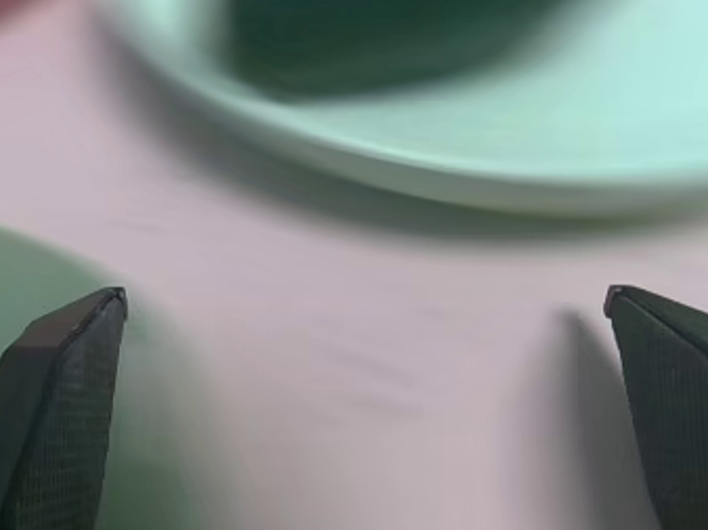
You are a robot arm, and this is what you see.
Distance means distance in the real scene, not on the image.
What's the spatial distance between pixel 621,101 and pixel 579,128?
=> Approximately 0.4 in.
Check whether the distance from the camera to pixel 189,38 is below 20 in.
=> Yes.
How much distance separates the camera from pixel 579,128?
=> 6.4 in.
